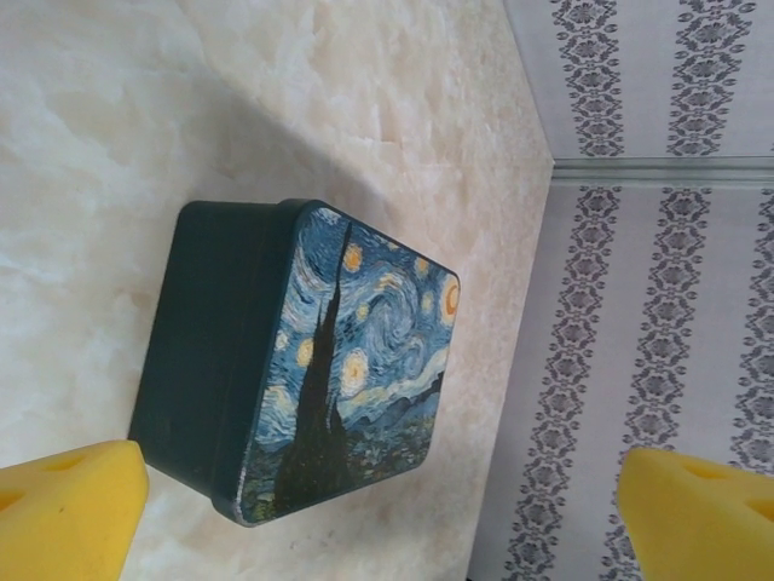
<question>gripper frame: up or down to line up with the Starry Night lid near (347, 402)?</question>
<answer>down</answer>
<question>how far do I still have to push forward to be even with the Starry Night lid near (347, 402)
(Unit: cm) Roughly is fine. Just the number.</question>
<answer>11</answer>
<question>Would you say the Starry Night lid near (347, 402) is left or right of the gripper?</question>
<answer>left</answer>
